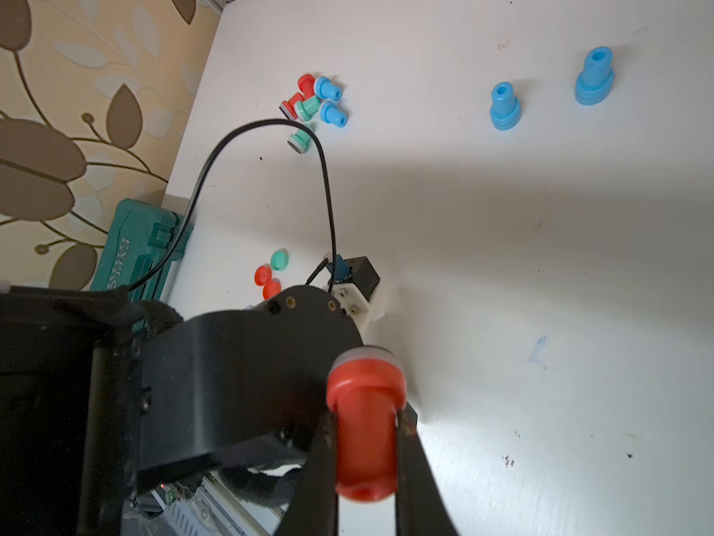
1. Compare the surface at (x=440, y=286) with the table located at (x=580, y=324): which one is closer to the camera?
The table located at (x=580, y=324)
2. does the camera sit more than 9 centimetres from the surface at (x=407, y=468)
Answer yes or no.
No
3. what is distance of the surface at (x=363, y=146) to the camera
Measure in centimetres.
About 37 centimetres
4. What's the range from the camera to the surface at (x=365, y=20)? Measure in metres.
About 0.41 metres
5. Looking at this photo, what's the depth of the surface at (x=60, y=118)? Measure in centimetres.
About 53 centimetres
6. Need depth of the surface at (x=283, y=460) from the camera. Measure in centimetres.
About 12 centimetres
